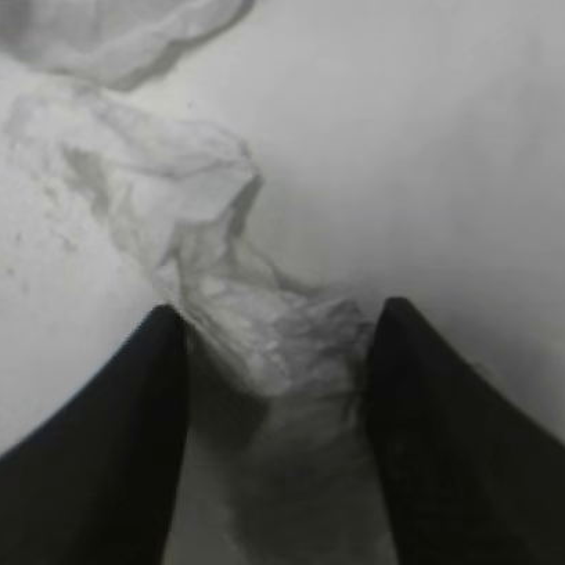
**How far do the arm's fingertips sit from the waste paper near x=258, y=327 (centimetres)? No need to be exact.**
My estimate: 1 centimetre.

